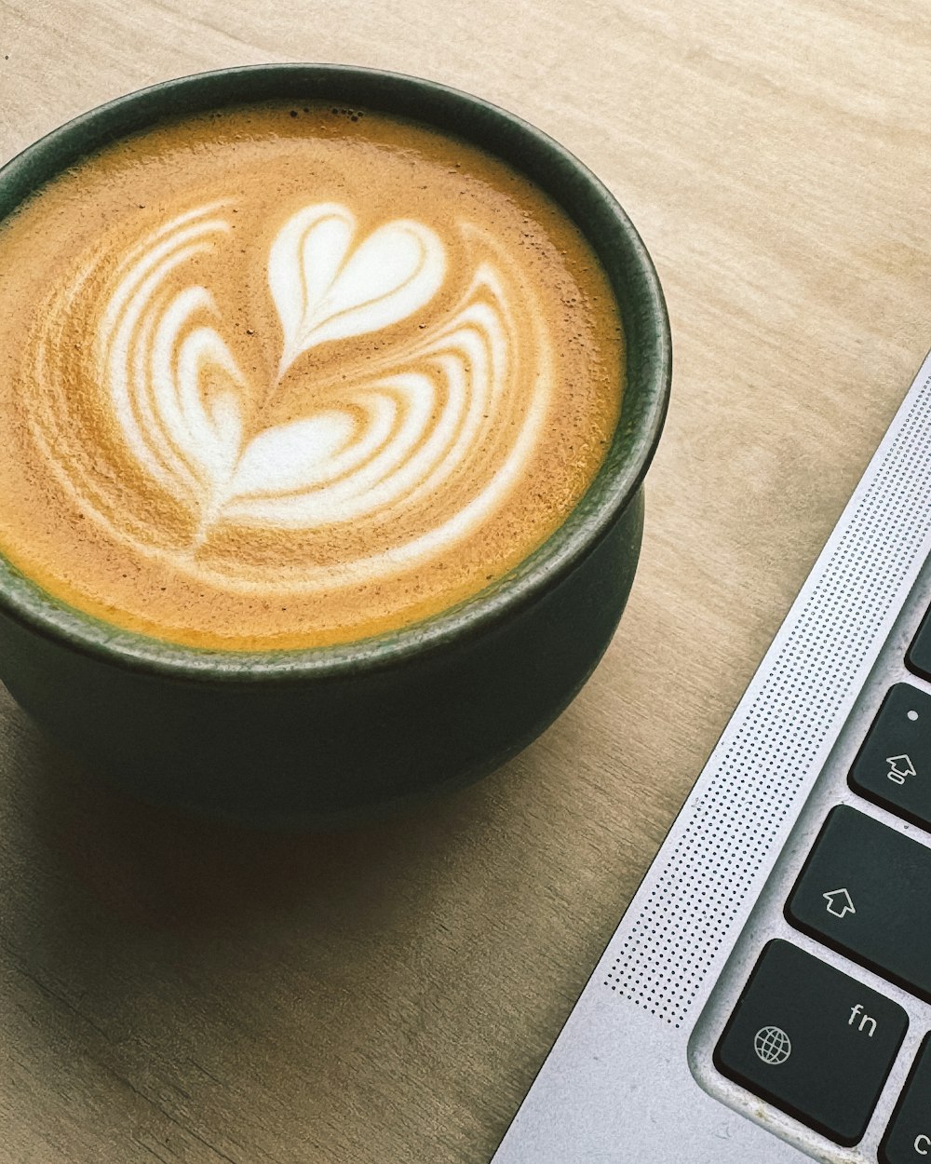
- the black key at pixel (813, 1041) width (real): 1.6 centimeters
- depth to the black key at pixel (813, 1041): 18.6 centimeters
